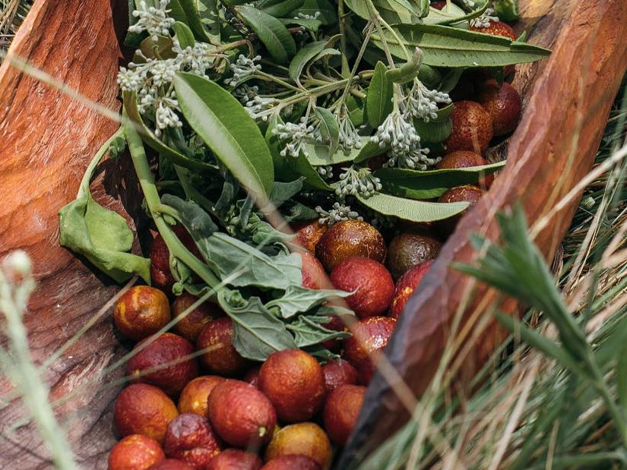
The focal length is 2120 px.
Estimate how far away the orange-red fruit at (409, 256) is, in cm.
76.4
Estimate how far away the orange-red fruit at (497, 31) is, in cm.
80.5
